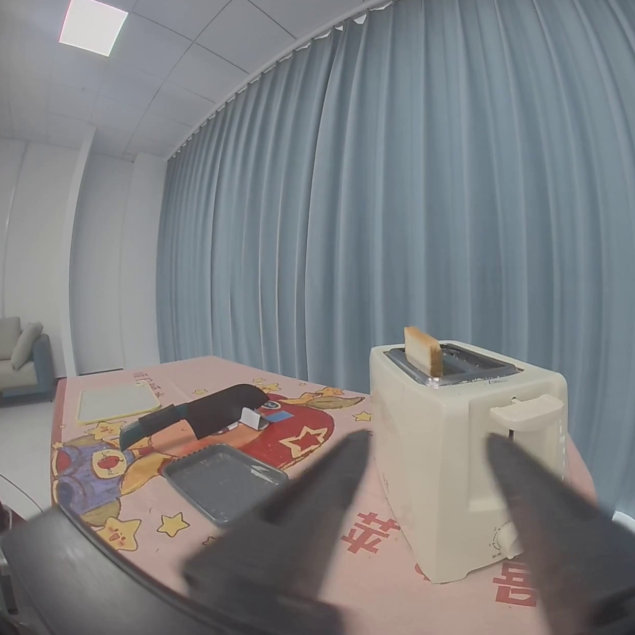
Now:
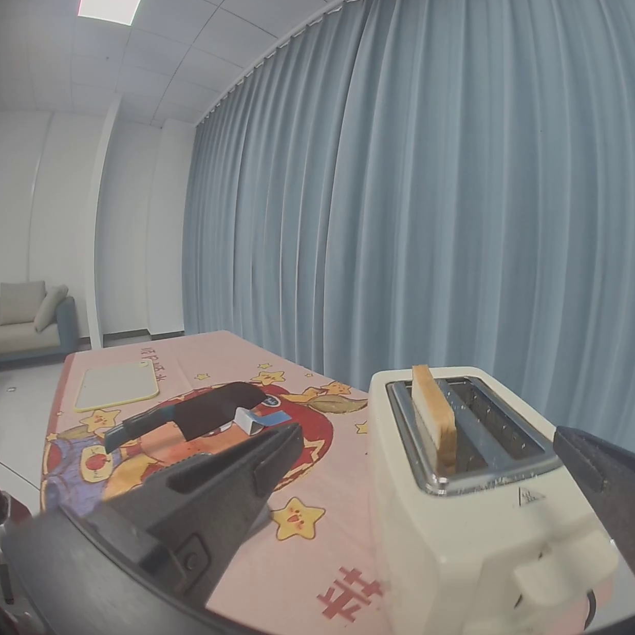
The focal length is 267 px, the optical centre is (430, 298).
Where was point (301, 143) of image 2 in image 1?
[275, 175]
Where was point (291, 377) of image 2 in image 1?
[286, 387]
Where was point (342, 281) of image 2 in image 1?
[323, 303]
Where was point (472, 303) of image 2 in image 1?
[446, 312]
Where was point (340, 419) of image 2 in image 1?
[338, 412]
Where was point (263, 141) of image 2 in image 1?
[237, 174]
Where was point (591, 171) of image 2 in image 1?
[542, 185]
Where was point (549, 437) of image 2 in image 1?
[510, 361]
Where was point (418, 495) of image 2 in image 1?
[420, 386]
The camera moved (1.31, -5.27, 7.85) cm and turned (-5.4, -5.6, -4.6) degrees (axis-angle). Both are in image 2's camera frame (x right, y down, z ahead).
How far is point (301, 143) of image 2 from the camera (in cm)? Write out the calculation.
Match in image 1: (275, 175)
Lens distortion: too large to triangulate
Depth ≈ 134.5 cm
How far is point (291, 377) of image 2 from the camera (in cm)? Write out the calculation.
Match in image 1: (286, 387)
Lens distortion: too large to triangulate
Depth ≈ 56.9 cm
